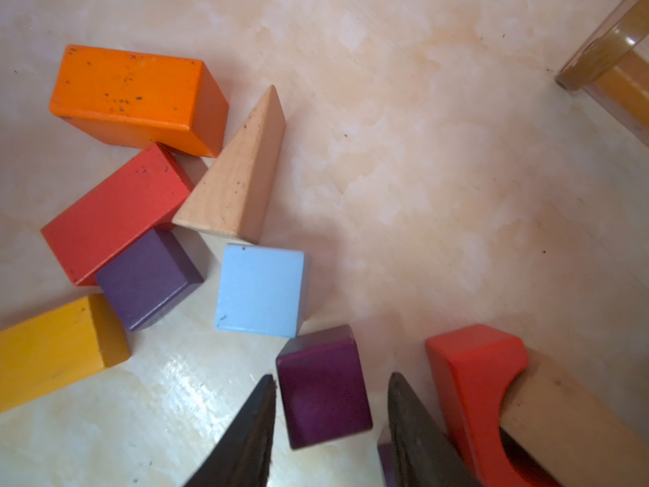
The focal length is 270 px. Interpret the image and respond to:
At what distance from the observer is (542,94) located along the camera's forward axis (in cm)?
13.9

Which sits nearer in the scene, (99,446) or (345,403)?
(345,403)

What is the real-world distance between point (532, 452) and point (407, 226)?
89 mm

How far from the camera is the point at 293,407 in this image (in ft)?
0.32

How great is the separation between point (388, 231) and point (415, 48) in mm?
94

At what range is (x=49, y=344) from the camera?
0.373ft

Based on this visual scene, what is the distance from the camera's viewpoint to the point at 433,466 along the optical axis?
0.208 ft

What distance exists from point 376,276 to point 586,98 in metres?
0.14

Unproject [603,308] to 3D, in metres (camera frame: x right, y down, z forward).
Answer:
(0.132, 0.029, 0.128)

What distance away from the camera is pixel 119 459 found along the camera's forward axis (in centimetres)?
12.3

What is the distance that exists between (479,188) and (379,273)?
2.52 inches

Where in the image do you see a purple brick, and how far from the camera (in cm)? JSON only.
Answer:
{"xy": [323, 388], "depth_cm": 9.7}

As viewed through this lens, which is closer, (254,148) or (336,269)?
(254,148)

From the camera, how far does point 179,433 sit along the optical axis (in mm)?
124

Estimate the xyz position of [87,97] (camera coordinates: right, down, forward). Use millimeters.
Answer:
(-95, -55, 110)

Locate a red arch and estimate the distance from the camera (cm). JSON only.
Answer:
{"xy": [474, 380], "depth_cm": 9.8}

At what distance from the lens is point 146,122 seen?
0.357 ft

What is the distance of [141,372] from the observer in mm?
127
